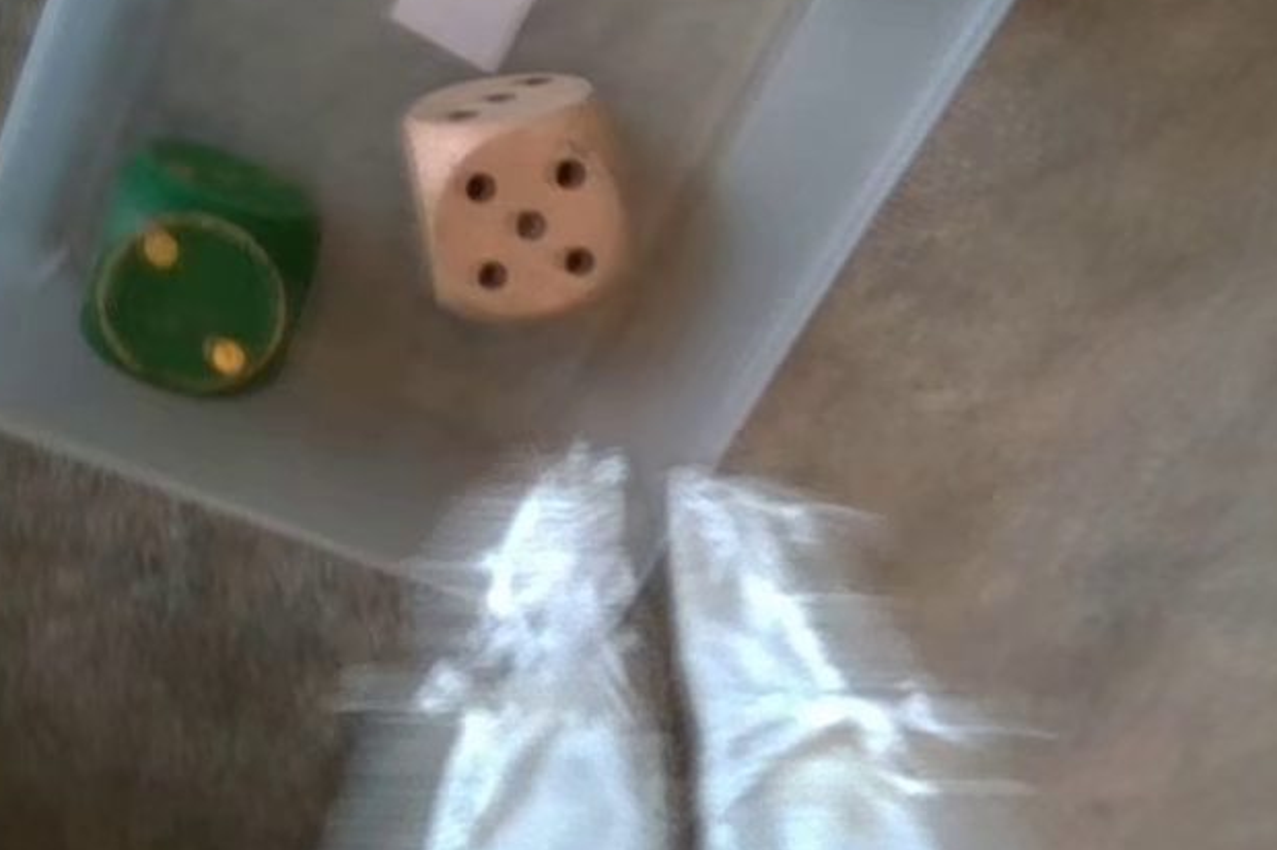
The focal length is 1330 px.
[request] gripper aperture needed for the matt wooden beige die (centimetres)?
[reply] 5.0 cm.
